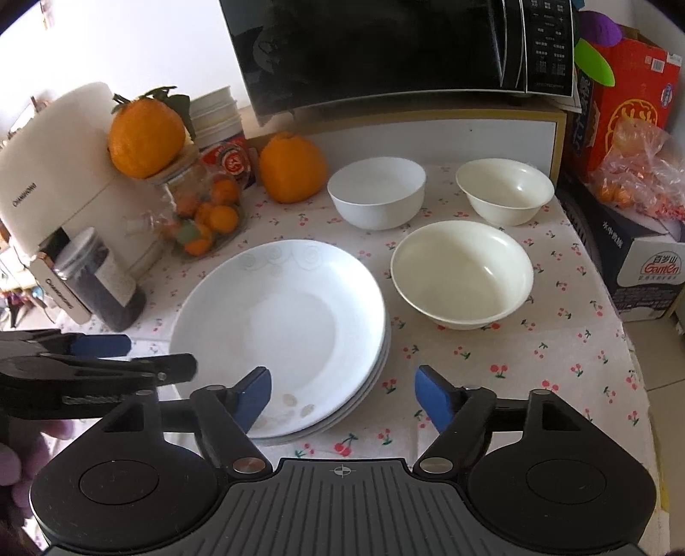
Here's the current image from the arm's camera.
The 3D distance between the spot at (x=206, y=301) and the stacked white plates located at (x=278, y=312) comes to 6.7 cm.
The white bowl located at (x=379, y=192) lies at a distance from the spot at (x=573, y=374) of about 30.0 cm.
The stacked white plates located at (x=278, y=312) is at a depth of 27.3 cm.
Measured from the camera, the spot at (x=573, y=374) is 19.6 cm away.
